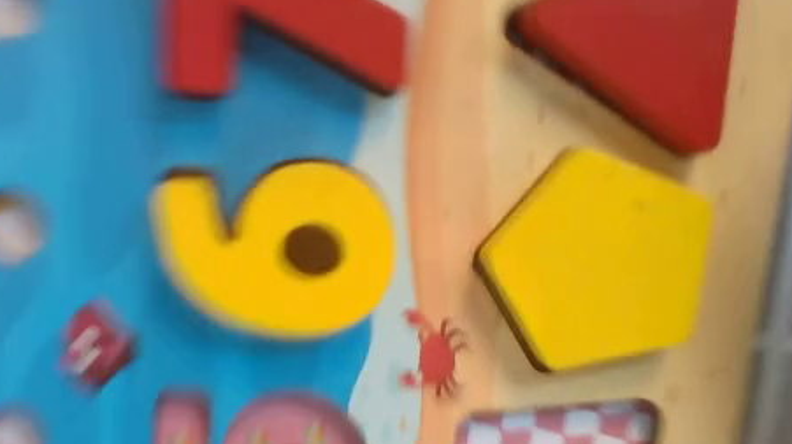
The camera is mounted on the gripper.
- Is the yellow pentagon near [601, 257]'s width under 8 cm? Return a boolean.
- True
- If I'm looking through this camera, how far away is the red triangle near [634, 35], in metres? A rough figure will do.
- Around 0.16 m
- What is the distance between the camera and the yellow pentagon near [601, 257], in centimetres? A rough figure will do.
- Around 17 cm
